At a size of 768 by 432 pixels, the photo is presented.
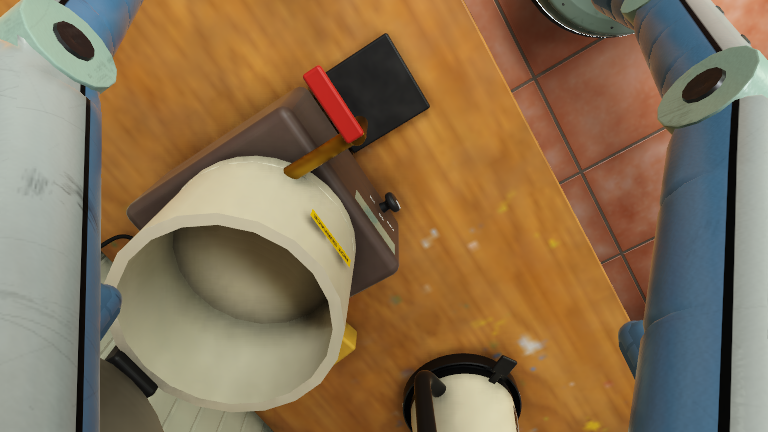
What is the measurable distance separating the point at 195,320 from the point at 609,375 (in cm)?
60.9

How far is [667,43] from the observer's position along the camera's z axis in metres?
0.084

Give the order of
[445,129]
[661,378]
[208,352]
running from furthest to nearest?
[445,129] > [208,352] > [661,378]

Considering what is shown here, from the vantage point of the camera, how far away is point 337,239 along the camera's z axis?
0.474m

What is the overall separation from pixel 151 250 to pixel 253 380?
0.155 m

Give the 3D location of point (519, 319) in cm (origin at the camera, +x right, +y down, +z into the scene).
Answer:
(19.6, 15.0, 75.0)

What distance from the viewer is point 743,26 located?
1382 mm

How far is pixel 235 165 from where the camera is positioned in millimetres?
495

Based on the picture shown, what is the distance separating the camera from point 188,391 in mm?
466

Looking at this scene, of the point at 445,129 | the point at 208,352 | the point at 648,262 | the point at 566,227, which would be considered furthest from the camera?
the point at 648,262

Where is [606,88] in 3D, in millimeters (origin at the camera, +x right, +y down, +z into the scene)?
(624, -358, 1455)

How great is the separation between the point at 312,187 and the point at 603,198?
1323mm

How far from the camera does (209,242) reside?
537 millimetres

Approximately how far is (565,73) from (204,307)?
1227 mm

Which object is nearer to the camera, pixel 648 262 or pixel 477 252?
pixel 477 252

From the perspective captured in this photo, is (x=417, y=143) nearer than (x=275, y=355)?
No

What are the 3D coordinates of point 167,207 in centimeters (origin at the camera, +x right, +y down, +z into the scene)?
(-18.0, -0.7, 43.2)

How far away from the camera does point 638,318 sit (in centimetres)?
177.2

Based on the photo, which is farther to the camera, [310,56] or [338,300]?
[310,56]

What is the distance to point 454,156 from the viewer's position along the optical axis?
2.132 ft

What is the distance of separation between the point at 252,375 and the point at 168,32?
0.395 metres

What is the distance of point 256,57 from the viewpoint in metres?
0.604

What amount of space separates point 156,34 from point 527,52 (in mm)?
1078
